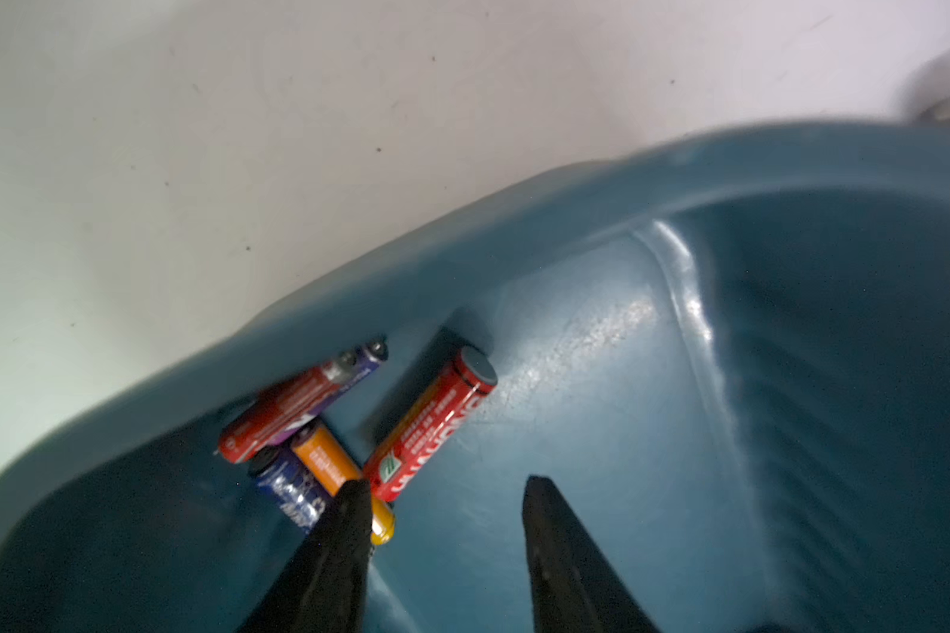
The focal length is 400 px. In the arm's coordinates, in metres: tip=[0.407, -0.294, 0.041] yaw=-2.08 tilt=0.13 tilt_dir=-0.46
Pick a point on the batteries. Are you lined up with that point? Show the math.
Batteries: pixel (428, 425)
Where the gripper would land: (452, 439)
Gap right in the picture: about -0.006 m
Gap up in the picture: about 0.005 m
Picture right, in the arm's axes = (cos(yaw), sin(yaw)) = (cos(-2.08), sin(-2.08)) = (-0.487, -0.873)
Picture up, in the arm's axes = (-sin(yaw), cos(yaw)) = (0.873, -0.487)
Move = gap right * picture right + gap up * picture up = -0.006 * (-0.487, -0.873) + 0.005 * (0.873, -0.487) = (0.007, 0.003) m
New position = tip + move = (0.407, -0.294) + (0.007, 0.003) = (0.414, -0.291) m
Length of the move = sqrt(0.007^2 + 0.003^2) = 0.008 m
Lined up (within 0.02 m)? 0.008 < 0.02, so yes
